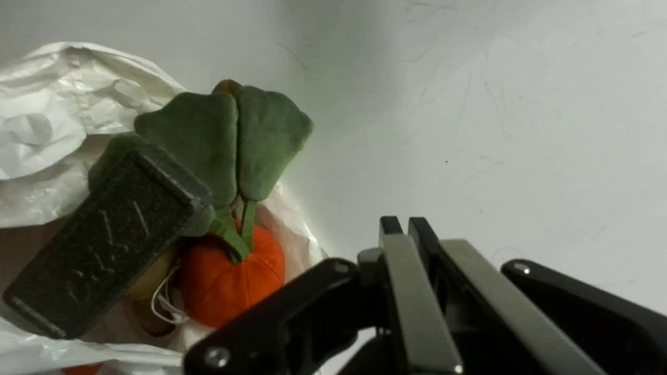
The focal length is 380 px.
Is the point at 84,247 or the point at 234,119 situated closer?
the point at 84,247

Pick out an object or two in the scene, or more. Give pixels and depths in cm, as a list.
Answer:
- red toy [229, 282]: 26.5 cm
- bag [36, 136]: 25.1 cm

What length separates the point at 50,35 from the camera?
332mm

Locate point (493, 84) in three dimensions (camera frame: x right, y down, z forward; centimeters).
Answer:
(12.2, -8.1, 29.5)

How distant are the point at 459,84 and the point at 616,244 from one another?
178mm

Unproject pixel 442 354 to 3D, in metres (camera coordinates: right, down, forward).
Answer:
(0.020, 0.031, 0.071)

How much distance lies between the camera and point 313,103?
31.5cm

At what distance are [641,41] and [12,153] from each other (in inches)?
17.34

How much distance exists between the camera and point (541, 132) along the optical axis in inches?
11.65

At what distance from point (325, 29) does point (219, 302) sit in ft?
0.73

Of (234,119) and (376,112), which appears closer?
(234,119)

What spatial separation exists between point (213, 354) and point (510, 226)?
28.6 centimetres

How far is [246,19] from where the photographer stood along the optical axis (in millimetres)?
312

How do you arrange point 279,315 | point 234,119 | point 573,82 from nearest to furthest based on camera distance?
point 279,315, point 234,119, point 573,82

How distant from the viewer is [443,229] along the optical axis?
0.32m

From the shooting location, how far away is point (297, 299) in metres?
0.10

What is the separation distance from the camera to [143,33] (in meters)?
0.32

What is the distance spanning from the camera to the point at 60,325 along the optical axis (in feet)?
0.74
